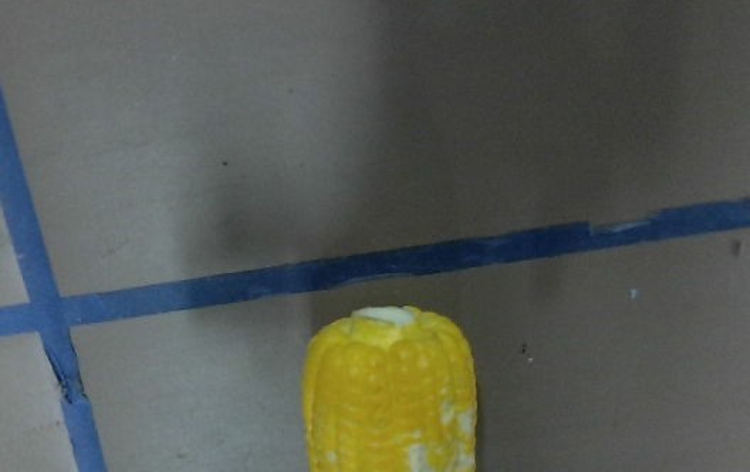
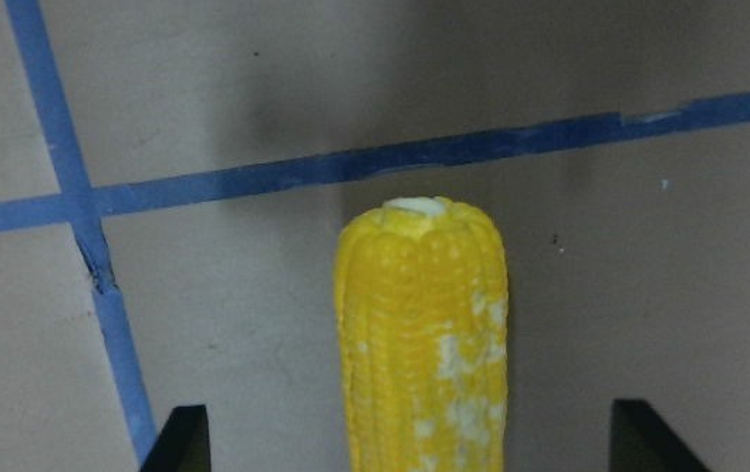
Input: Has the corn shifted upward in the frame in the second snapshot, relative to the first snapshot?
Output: Yes.
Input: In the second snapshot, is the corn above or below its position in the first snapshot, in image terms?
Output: Above.
